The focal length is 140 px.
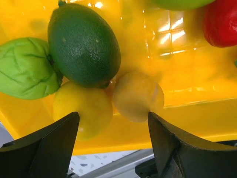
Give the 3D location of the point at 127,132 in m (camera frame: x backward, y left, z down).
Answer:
(-0.193, -0.008, 0.056)

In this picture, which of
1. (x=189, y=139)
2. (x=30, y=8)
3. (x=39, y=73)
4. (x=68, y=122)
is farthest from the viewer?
(x=30, y=8)

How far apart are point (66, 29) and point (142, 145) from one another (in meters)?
0.15

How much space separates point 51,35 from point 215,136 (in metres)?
0.20

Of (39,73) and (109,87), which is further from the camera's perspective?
(109,87)

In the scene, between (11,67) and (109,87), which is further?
(109,87)

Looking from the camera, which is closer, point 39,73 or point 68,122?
point 68,122

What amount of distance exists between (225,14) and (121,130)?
165 mm

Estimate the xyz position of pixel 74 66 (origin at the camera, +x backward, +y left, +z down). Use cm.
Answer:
(-12.8, 4.1, -2.1)

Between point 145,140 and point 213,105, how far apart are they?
0.12 m

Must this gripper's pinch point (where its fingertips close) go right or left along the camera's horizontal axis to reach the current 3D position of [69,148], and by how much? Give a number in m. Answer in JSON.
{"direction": "left", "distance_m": 0.035}

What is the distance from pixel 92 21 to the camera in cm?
12.2

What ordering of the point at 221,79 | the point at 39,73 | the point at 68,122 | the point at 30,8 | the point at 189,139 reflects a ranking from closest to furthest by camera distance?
the point at 189,139
the point at 68,122
the point at 39,73
the point at 30,8
the point at 221,79

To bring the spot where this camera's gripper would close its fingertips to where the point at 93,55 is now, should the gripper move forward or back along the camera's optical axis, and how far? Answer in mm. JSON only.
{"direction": "back", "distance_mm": 23}

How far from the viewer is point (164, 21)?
16.3 centimetres

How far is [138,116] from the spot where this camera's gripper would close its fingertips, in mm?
27

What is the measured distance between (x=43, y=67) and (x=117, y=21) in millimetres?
95

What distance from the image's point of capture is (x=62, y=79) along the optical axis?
17.0 centimetres

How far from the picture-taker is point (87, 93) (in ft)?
0.53

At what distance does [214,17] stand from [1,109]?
0.777ft

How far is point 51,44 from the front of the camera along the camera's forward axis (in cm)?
13.0

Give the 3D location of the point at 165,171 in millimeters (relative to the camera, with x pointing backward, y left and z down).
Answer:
(-95, -29, 53)

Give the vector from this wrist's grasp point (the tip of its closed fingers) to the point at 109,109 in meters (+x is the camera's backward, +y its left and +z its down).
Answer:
(-0.027, 0.006, -0.001)

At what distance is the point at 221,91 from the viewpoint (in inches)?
7.97

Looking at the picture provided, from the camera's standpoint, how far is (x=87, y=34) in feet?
0.39

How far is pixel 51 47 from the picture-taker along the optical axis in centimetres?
13.2

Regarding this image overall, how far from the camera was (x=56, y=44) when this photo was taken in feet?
0.41
